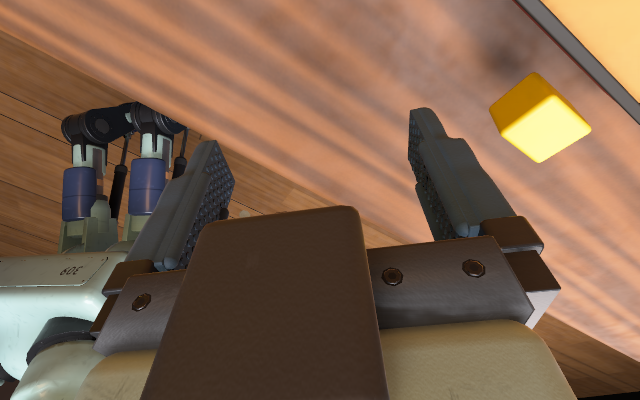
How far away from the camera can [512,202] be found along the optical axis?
0.299 m

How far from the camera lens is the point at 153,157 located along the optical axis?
64.5 centimetres

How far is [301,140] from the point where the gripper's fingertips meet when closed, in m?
0.122

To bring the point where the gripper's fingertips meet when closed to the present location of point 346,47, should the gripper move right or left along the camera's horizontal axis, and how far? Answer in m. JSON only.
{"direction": "right", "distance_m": 0.021}

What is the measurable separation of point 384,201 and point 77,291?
44.2 cm

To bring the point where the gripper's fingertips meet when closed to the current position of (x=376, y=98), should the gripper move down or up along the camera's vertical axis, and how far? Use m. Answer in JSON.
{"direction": "up", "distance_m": 0.053}

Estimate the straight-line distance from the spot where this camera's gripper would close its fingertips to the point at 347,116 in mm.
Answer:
108

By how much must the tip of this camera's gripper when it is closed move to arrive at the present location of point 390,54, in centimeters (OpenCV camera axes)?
(5.2, -7.6, 5.7)

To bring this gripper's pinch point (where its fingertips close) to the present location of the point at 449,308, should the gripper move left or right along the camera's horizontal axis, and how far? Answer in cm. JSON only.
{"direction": "right", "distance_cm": 2.9}

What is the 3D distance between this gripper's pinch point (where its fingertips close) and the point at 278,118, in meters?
0.118

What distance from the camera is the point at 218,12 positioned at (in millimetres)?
206

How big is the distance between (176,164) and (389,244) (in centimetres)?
116.1

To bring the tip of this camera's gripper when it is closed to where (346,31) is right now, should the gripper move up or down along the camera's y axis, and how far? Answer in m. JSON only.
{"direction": "up", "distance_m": 0.088}

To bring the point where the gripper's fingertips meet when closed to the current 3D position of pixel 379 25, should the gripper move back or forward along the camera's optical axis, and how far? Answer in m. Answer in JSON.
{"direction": "forward", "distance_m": 0.045}

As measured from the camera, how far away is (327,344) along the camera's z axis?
38mm

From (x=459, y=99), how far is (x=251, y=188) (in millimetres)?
1251

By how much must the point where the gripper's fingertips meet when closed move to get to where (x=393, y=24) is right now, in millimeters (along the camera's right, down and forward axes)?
(51, -89, 44)

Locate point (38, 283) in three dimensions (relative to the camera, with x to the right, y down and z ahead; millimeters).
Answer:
(-425, 126, 456)

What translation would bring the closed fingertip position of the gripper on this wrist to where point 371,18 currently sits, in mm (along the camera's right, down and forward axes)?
(37, -93, 43)

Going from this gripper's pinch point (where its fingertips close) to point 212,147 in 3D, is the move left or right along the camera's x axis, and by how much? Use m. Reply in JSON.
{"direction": "left", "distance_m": 0.049}
